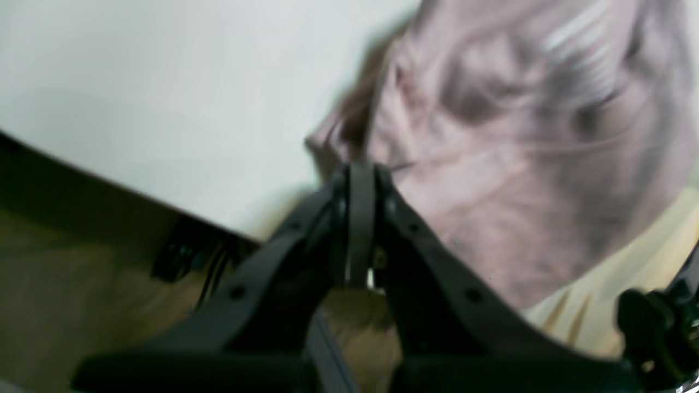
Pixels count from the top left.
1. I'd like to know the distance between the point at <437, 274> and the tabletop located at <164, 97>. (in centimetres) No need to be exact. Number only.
10
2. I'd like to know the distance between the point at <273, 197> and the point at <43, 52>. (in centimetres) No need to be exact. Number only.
8
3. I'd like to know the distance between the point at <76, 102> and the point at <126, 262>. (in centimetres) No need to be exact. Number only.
82
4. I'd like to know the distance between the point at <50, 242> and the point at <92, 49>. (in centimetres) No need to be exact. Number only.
83
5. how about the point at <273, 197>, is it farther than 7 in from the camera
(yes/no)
no
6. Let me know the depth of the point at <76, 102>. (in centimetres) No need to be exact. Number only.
9
